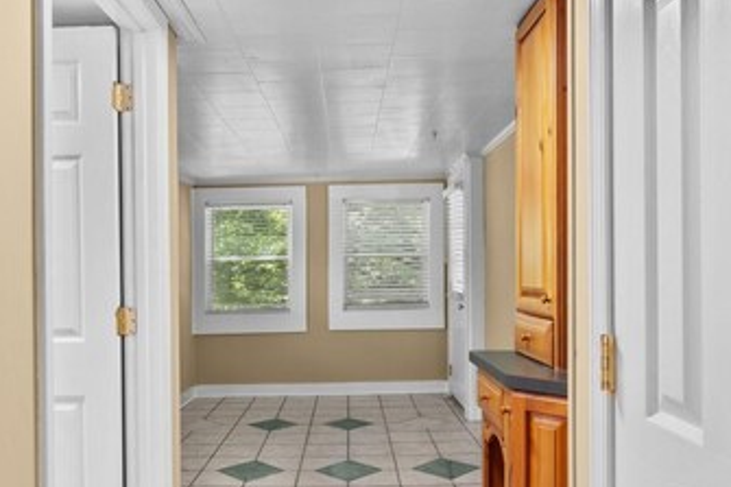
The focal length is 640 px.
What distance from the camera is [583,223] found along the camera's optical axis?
123 centimetres

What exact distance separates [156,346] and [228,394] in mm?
4749

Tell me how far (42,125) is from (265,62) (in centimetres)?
175

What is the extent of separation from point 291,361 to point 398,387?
118 cm

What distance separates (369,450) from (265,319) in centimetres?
247

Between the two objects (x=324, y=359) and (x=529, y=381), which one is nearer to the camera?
(x=529, y=381)

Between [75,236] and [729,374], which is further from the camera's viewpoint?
[75,236]

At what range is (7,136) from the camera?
115 cm

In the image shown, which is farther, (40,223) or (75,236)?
(75,236)

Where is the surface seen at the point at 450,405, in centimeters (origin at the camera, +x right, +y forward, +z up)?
(81, 609, -158)

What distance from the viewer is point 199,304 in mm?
6551

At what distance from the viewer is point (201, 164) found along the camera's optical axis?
5580 millimetres

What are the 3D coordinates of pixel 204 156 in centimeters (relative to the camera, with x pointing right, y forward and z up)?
(-132, 516, 69)

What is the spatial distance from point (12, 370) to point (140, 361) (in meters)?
0.95

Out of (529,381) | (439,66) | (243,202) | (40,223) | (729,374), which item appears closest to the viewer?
(729,374)

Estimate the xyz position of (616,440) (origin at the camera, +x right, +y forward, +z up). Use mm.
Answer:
(429, 1093, -341)

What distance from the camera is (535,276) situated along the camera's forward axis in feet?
7.30

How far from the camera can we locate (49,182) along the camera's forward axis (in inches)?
50.7

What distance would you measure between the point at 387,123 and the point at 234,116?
99 centimetres

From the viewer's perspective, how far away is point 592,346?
1.16 metres

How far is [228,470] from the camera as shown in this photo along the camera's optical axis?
4057 millimetres

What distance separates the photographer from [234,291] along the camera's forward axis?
6.64 meters

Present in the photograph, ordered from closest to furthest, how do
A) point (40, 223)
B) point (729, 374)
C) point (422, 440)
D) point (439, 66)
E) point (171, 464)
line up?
point (729, 374) → point (40, 223) → point (171, 464) → point (439, 66) → point (422, 440)
